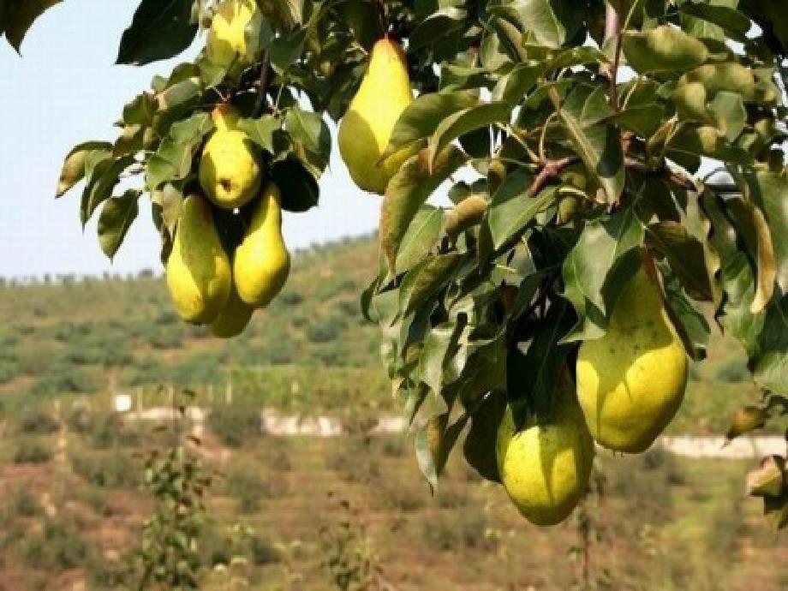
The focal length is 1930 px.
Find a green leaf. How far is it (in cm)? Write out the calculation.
Position in the image: (599, 269)
Opposite edges: (574, 339), (625, 209)
Apparent size = sqrt((625 - 574)**2 + (339 - 209)**2) = 140 px
True size ~ 8.9 cm
Distance from the camera = focal length * true size / apparent size = 1930 * 8.9 / 140 = 122.7 cm
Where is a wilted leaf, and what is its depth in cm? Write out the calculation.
Position in the image: (412, 195)
Opposite edges: (380, 242), (448, 146)
Apparent size = sqrt((448 - 380)**2 + (242 - 146)**2) = 118 px
True size ~ 8.0 cm
Distance from the camera = focal length * true size / apparent size = 1930 * 8.0 / 118 = 130.8 cm
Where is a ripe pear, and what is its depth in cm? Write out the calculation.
Position in the image: (633, 372)
Opposite edges: (619, 450), (645, 272)
Apparent size = sqrt((645 - 619)**2 + (450 - 272)**2) = 180 px
True size ~ 12.0 cm
Distance from the camera = focal length * true size / apparent size = 1930 * 12.0 / 180 = 128.7 cm
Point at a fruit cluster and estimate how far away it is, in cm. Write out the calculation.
Position in the image: (599, 407)
Opposite edges: (519, 510), (668, 319)
Apparent size = sqrt((668 - 519)**2 + (510 - 319)**2) = 242 px
True size ~ 16.2 cm
Distance from the camera = focal length * true size / apparent size = 1930 * 16.2 / 242 = 129.2 cm
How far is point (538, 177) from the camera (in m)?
1.280
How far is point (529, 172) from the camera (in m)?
1.288
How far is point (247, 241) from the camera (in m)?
1.703
